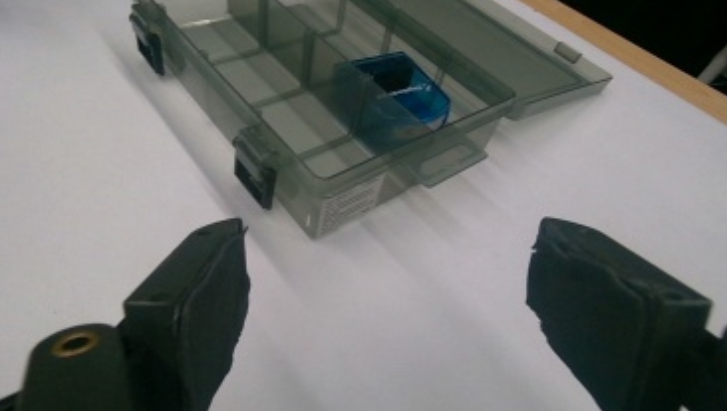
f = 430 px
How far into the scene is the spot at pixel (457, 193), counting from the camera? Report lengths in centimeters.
Roughly 23.6cm.
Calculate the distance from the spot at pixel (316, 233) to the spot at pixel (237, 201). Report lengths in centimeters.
4.4cm or so.
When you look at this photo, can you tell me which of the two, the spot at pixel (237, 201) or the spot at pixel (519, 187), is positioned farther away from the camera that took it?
That's the spot at pixel (519, 187).
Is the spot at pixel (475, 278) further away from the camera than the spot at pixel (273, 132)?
Yes.
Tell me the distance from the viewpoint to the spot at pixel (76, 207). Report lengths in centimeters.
Its depth is about 18.8cm.
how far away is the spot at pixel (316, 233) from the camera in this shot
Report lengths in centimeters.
Close to 19.2cm.
